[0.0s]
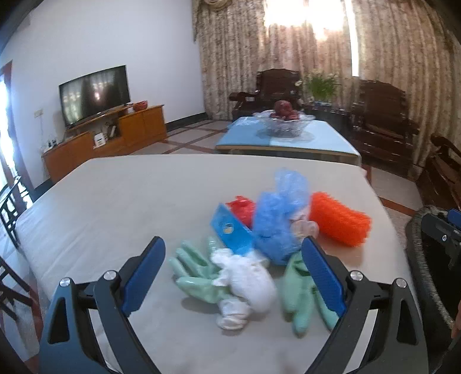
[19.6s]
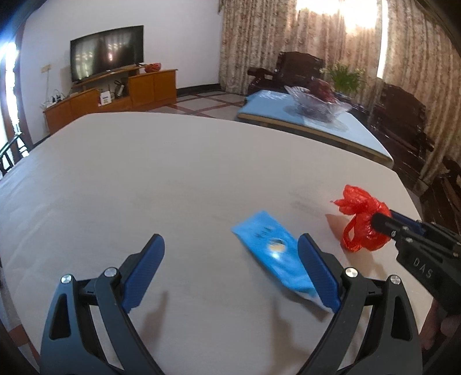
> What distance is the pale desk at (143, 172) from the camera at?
~272 millimeters
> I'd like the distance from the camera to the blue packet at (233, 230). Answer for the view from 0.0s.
~280 millimeters
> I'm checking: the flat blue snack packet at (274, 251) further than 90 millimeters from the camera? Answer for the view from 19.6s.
Yep
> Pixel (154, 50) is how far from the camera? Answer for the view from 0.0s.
~2421 millimeters
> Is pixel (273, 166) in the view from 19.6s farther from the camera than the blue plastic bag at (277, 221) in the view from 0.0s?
Yep
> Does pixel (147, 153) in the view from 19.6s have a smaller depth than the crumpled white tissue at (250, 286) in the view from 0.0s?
Nope
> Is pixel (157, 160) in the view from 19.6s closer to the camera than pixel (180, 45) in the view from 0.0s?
Yep
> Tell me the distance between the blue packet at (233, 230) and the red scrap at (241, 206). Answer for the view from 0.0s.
~45 millimeters
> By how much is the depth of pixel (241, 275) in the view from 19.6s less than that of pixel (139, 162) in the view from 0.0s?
476 millimeters
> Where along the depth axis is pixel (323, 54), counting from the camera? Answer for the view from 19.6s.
~1796 millimeters
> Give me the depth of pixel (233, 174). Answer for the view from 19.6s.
~278 millimeters
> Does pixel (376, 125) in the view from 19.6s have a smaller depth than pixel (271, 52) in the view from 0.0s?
Yep
